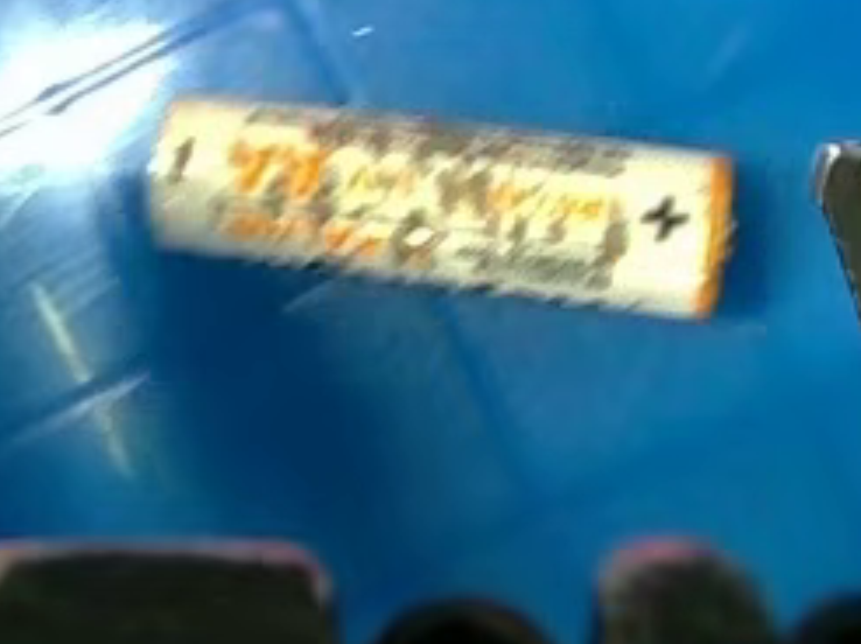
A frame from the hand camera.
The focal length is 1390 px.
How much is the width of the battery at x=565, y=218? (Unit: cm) I'd put it at 1.2 cm.
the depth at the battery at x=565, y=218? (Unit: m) 0.102 m or so.
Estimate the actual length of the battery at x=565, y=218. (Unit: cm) My estimate is 4.4 cm.
